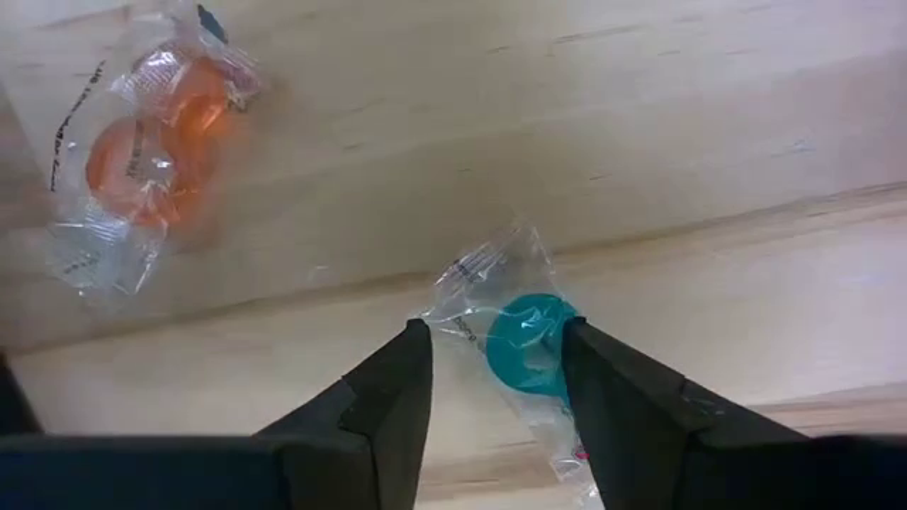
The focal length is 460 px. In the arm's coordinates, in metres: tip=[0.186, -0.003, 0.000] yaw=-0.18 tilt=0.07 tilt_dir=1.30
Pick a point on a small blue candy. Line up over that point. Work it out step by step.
Small blue candy: at (527, 347)
Going straight down, the gripper lands at: (499, 337)
Gap right in the image: about 0.007 m
Gap up in the image: about -0.003 m
Image right, in the arm's axes = (cos(yaw), sin(yaw)) = (cos(-0.18), sin(-0.18)) = (0.984, -0.179)
Image up, in the arm's axes = (-sin(yaw), cos(yaw)) = (0.179, 0.984)
Move = gap right * image right + gap up * image up = 0.007 * (0.984, -0.179) + (-0.003) * (0.179, 0.984) = (0.006, -0.004) m
New position = tip + move = (0.186, -0.003) + (0.006, -0.004) = (0.192, -0.007) m
Distance to move = sqrt(0.006^2 + (-0.004)^2) = 0.007 m
Lined up before the move (within 0.02 m)? 0.007 < 0.02, so yes
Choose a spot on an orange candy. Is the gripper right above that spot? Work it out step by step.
Orange candy: at (142, 156)
Going straight down, the gripper lands at: (499, 337)
Gap right in the image: about -0.087 m
Gap up in the image: about 0.043 m
Image right, in the arm's axes = (cos(yaw), sin(yaw)) = (cos(-0.18), sin(-0.18)) = (0.984, -0.179)
Image up, in the arm's axes = (-sin(yaw), cos(yaw)) = (0.179, 0.984)
Move = gap right * image right + gap up * image up = -0.087 * (0.984, -0.179) + 0.043 * (0.179, 0.984) = (-0.078, 0.058) m
New position = tip + move = (0.186, -0.003) + (-0.078, 0.058) = (0.108, 0.055) m
Distance to move = sqrt((-0.078)^2 + 0.058^2) = 0.097 m
Lined up (within 0.02 m)? 0.097 >= 0.02, so no
